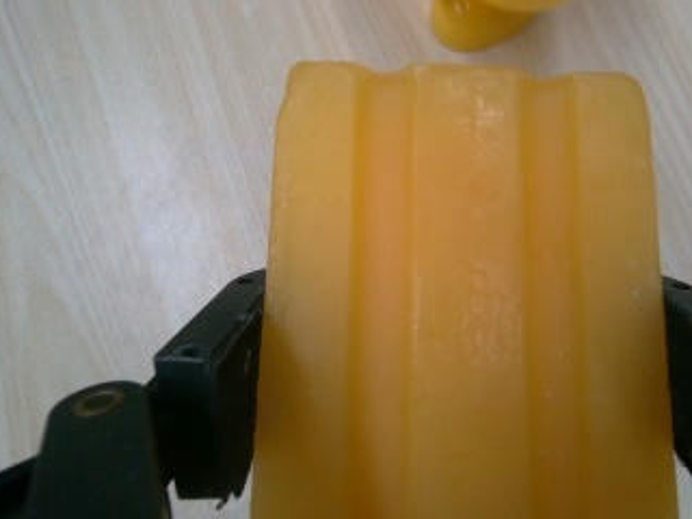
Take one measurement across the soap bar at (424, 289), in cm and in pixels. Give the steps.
Physical size ~ 6.5 cm
Edge pixels: (267, 289), (660, 289)
Size in the image = 660 - 267 = 393 px
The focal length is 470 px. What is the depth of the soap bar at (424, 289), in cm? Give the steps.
Distance = focal length * physical size / size in the image = 470 * 6.5 / 393 = 7.8 cm
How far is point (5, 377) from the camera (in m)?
0.15
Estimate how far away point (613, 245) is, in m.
0.08
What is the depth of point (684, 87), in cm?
18.1
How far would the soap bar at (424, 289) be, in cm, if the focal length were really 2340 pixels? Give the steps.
Distance = focal length * physical size / size in the image = 2340 * 6.5 / 393 = 38.7 cm
